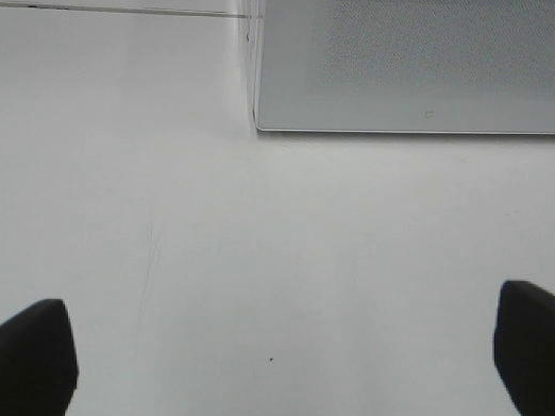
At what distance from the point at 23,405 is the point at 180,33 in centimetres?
59.9

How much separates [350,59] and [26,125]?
0.323 m

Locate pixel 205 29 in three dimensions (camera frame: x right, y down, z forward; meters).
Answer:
(-0.089, -0.221, 0.650)

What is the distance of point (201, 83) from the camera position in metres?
0.578

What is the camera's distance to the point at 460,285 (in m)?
0.418

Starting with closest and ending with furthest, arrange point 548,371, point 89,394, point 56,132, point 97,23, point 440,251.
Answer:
1. point 548,371
2. point 89,394
3. point 440,251
4. point 56,132
5. point 97,23

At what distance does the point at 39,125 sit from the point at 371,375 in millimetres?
393

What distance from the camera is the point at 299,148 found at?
1.684 ft

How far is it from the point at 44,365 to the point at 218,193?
0.370 meters

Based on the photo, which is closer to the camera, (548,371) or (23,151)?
(548,371)

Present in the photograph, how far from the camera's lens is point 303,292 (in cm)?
41.1

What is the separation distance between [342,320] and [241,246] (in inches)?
4.08

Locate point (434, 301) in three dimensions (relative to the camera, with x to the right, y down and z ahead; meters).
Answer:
(0.121, 0.072, 0.406)

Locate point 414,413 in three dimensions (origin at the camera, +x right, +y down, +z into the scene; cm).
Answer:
(9.1, 13.7, 35.4)

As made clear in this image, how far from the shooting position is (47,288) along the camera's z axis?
40.7 cm

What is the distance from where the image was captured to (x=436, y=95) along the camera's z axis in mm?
480

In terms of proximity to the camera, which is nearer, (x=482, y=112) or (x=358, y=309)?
(x=358, y=309)

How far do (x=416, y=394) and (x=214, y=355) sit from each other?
5.60 inches

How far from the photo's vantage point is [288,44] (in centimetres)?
42.5

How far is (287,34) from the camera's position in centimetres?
41.7

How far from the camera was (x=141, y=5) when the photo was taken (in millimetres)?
677

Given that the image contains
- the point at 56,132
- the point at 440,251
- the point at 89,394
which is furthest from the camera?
the point at 56,132

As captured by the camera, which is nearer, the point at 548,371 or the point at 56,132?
the point at 548,371
